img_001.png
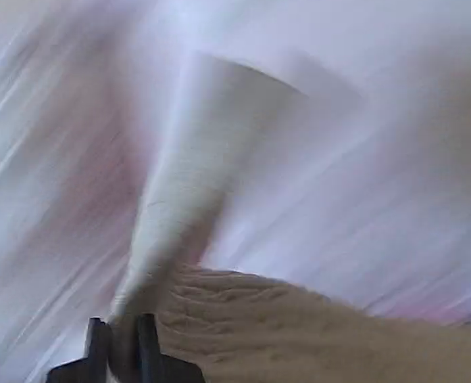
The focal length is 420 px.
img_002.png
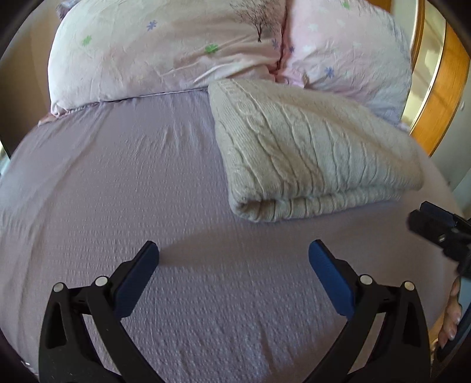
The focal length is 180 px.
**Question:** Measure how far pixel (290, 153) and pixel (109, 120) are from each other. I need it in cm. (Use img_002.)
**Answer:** 29 cm

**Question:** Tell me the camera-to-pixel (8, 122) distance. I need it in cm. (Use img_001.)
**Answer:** 33 cm

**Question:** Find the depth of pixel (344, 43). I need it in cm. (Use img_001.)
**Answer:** 26 cm

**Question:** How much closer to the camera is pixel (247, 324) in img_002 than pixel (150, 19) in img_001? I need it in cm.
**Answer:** 22 cm

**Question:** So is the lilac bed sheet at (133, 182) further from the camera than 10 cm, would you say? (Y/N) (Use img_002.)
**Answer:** Y

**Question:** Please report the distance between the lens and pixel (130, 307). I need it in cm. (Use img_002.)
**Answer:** 6 cm

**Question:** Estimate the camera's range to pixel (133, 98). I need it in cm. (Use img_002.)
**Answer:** 28 cm

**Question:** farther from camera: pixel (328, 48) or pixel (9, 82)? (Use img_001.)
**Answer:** Pixel (9, 82)

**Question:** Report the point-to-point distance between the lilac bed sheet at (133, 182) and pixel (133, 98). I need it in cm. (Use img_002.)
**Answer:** 24 cm

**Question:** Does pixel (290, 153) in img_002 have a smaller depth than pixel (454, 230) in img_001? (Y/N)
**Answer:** Y

